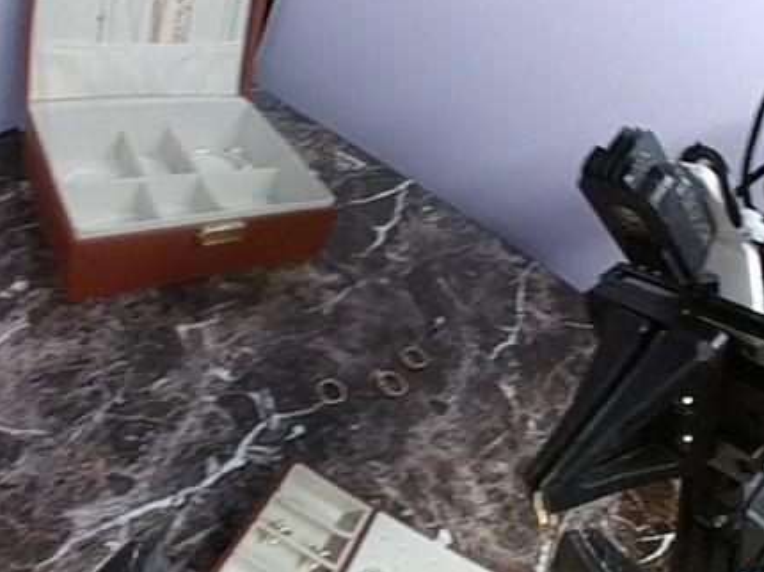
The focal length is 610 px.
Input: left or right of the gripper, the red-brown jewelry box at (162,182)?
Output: left
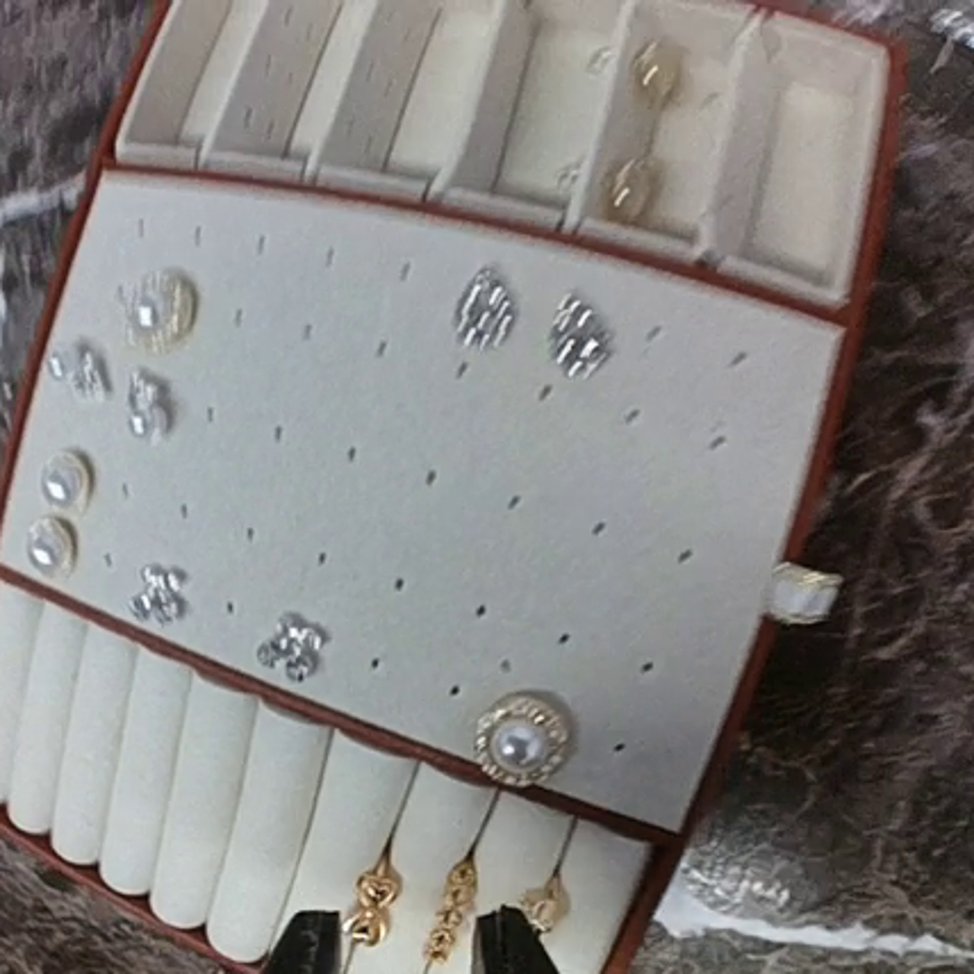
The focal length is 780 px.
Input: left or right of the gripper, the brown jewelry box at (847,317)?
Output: right
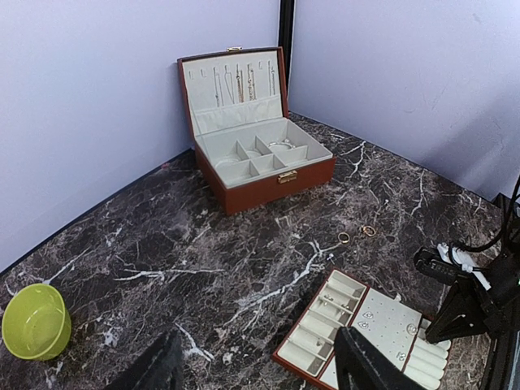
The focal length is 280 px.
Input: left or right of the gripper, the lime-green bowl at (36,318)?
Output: left
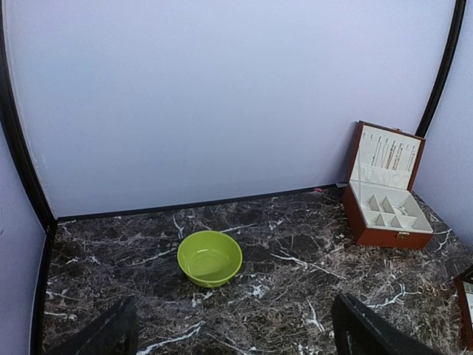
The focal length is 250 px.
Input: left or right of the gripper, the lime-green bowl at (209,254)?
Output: left
